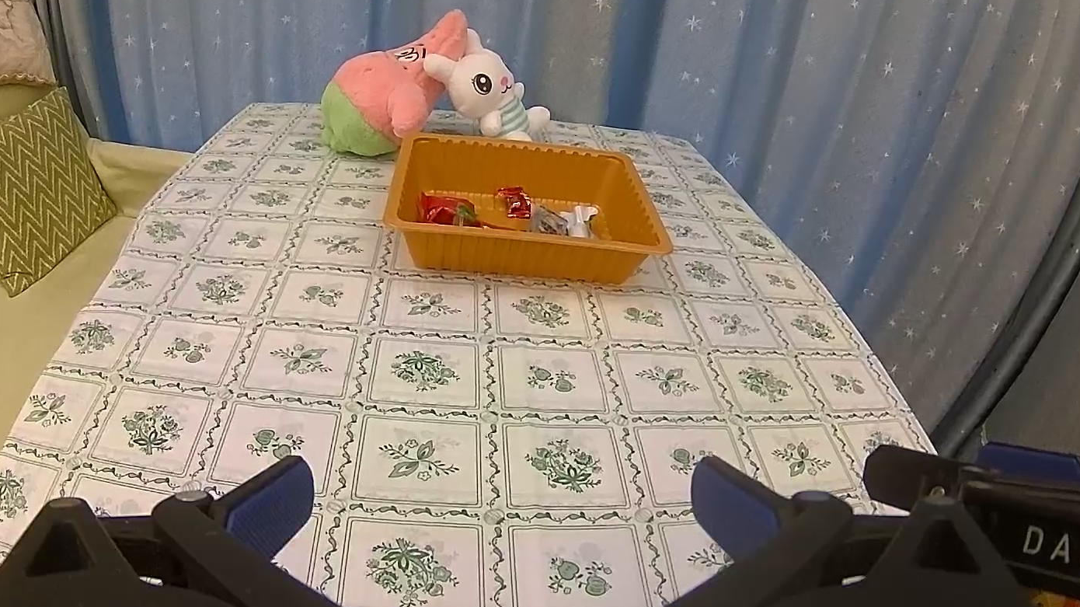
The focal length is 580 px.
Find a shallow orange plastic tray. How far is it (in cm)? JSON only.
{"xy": [559, 178], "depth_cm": 68.5}
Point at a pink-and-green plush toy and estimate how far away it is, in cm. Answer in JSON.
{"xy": [383, 93], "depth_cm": 68.9}
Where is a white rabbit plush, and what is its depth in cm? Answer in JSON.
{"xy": [482, 86], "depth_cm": 73.2}
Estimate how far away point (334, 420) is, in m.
0.404
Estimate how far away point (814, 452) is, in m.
0.426
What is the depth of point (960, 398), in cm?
112.2
